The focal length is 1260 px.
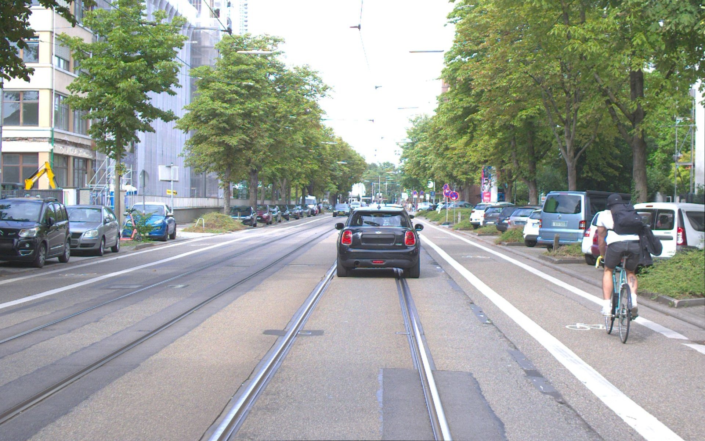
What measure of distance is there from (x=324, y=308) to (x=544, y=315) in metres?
3.13

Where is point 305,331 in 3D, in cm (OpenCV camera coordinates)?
(-53, 137, 1502)

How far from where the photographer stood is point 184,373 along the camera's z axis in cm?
1113

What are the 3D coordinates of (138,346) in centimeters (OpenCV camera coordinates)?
(-224, 138, 1336)

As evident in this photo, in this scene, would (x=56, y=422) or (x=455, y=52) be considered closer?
(x=56, y=422)

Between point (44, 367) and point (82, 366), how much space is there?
0.33 meters

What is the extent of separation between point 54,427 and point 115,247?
28714 millimetres

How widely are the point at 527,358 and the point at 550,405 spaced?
2.85 metres

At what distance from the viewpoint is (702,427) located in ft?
29.5

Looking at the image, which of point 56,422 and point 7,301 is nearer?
point 56,422

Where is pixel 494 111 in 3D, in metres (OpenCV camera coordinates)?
(6.88, -4.95, 60.09)

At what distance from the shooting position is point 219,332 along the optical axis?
14553 mm

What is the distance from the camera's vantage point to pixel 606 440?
8.44 meters

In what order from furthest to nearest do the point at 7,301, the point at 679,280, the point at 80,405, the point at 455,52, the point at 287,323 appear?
the point at 455,52 > the point at 679,280 > the point at 7,301 > the point at 287,323 > the point at 80,405

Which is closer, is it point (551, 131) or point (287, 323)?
point (287, 323)

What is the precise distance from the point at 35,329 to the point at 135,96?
27.0 meters

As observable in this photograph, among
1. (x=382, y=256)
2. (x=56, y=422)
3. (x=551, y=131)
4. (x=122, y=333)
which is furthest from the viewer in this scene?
(x=551, y=131)

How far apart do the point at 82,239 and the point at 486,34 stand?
71.9 ft

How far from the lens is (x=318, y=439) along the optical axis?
8050 millimetres

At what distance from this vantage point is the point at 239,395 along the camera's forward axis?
982 centimetres

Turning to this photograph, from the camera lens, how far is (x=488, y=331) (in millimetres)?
15343

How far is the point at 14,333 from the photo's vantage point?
14394mm

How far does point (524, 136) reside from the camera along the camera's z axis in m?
64.0
